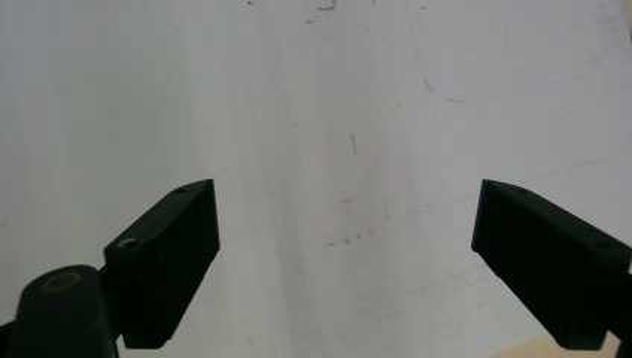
foreground pick, the surface at [310, 273] vs the surface at [561, 123]:
surface at [310, 273]
the surface at [599, 70] observed depth (m):
0.27
depth to the surface at [70, 185] (m):
0.19
the surface at [598, 134] distance from viewpoint (m):
0.27
